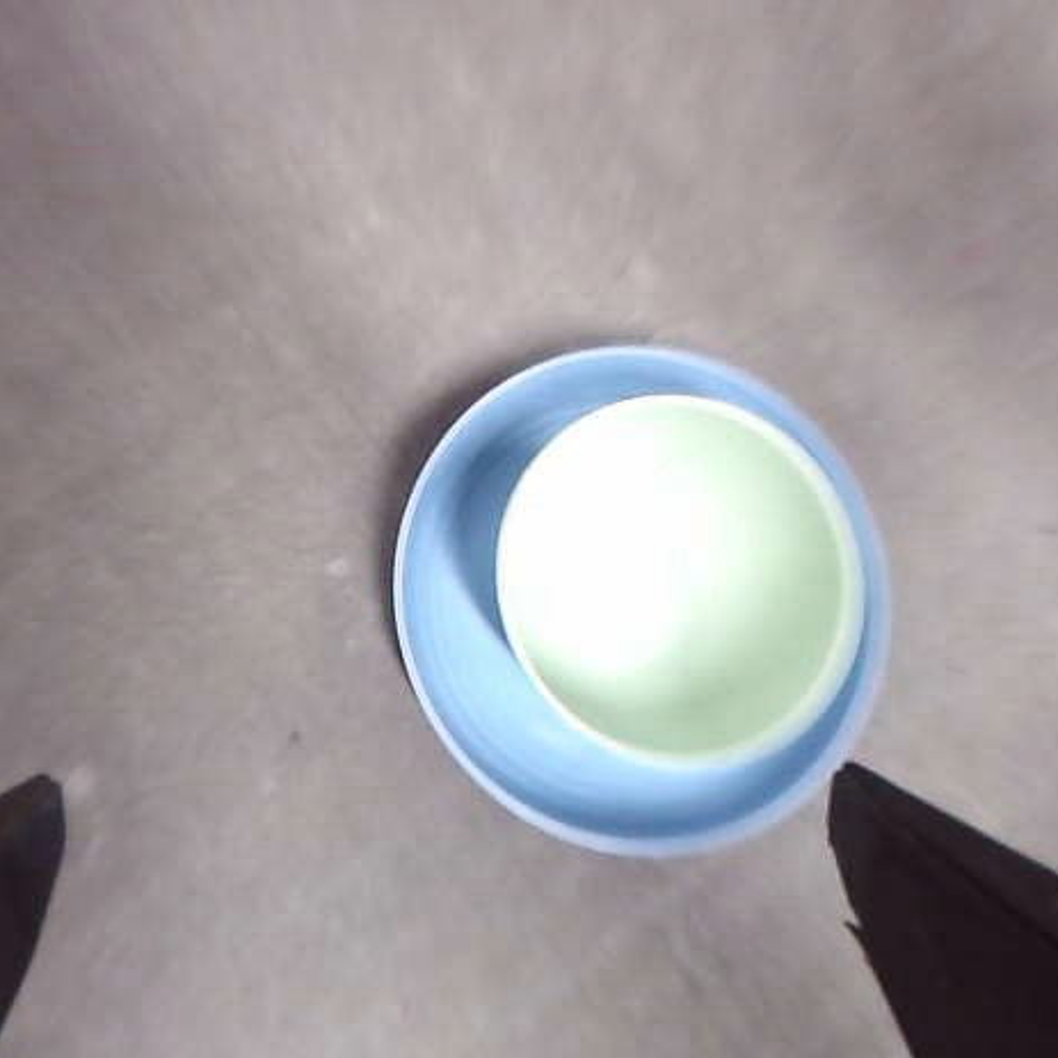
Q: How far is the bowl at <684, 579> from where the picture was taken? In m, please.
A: It's roughly 0.436 m from the lens.
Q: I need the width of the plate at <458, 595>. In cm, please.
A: Around 20.3 cm, I'd say.
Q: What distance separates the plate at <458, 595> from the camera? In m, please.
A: I'd estimate 0.418 m.
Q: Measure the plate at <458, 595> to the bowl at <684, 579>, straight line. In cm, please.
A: It comes to 9.7 cm.
